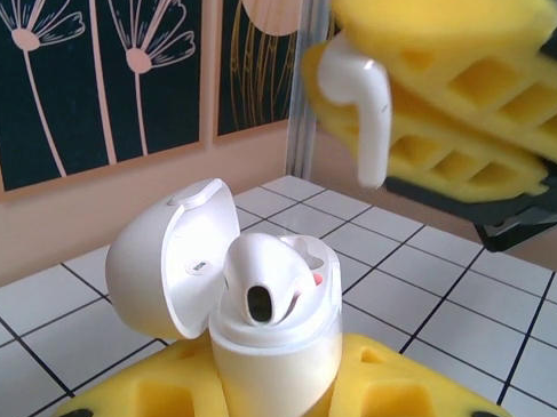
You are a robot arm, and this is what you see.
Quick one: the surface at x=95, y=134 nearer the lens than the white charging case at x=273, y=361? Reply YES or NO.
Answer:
NO
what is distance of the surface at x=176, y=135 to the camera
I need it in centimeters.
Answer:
I'd say 69cm.
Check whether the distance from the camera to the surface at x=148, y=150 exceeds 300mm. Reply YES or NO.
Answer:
YES
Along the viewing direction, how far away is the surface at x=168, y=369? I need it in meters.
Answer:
Somewhere near 0.07m.
